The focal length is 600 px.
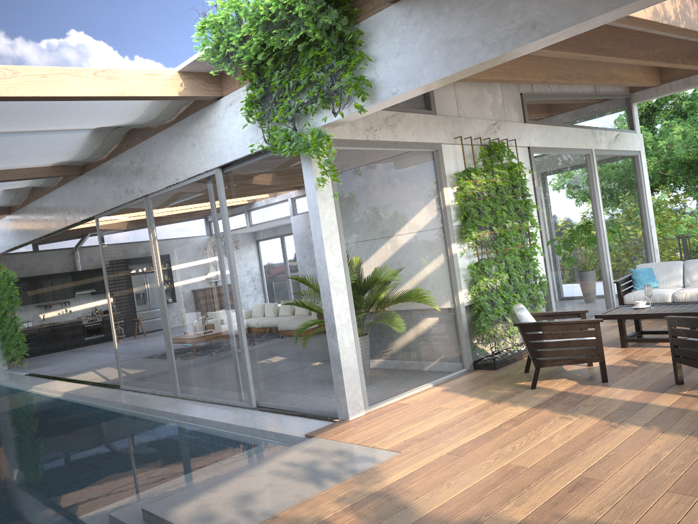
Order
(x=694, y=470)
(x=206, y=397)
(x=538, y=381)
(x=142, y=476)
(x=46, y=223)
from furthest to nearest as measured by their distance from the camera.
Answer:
1. (x=46, y=223)
2. (x=206, y=397)
3. (x=538, y=381)
4. (x=142, y=476)
5. (x=694, y=470)

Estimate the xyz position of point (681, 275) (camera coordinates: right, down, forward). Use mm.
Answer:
(4764, 191, 8666)

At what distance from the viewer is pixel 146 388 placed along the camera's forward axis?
345 inches

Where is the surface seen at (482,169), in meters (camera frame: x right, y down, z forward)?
(1.56, -1.08, 7.06)

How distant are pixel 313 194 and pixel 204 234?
2064 millimetres

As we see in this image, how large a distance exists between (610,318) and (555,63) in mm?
3453

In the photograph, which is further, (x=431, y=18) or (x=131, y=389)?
(x=131, y=389)

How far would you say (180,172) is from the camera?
734 cm

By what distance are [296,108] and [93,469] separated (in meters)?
3.78

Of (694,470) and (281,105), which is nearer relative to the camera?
(694,470)

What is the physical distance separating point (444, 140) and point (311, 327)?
2727 millimetres

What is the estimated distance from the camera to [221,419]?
21.3 ft

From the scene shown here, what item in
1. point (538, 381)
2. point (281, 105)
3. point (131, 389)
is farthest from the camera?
point (131, 389)

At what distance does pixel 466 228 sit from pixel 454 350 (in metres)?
1.40

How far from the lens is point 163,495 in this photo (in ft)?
15.1

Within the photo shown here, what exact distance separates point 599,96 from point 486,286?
4977 millimetres

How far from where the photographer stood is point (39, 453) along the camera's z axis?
644 centimetres

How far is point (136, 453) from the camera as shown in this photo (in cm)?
589

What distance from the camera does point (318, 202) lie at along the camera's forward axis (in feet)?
18.4

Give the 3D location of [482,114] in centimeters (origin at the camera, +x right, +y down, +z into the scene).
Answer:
(169, -187, 768)

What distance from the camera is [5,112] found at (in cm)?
590

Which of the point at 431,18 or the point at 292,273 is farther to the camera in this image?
the point at 292,273

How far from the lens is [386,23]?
477 cm
